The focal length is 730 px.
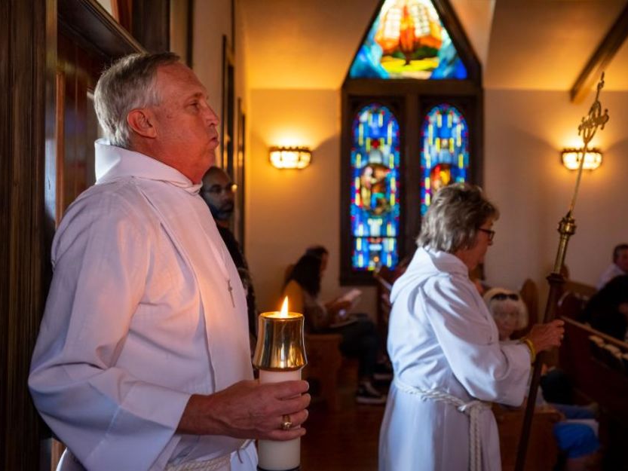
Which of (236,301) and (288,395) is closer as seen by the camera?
(288,395)

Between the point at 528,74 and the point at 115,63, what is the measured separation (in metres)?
7.32

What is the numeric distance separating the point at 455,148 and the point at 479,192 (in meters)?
6.31

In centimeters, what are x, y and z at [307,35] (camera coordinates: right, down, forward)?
(-7, -205, 749)

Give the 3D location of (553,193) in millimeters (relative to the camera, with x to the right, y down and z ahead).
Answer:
(2767, -487, 8313)

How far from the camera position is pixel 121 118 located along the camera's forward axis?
1.44m

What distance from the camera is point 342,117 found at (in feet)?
27.4

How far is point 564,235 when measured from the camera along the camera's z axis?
7.58 feet

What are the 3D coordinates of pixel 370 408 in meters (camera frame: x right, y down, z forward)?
(0.45, 1.36, 5.72)

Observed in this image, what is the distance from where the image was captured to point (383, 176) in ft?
28.1

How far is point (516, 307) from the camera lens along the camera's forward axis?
150 inches

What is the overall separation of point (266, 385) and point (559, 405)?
11.4 ft

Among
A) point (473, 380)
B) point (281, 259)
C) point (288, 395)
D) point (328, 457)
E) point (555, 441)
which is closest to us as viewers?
point (288, 395)

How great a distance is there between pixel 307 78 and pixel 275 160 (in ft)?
3.23

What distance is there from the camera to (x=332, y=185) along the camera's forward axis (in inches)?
327

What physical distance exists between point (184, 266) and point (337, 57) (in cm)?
676

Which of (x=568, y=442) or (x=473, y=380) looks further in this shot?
(x=568, y=442)

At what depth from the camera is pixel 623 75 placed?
8.11 metres

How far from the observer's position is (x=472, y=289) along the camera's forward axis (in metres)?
2.33

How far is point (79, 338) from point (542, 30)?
23.6ft

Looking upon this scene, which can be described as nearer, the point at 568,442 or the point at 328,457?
the point at 568,442

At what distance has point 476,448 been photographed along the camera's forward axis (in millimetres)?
2302

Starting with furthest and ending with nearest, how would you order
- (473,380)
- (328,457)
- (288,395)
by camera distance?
(328,457)
(473,380)
(288,395)
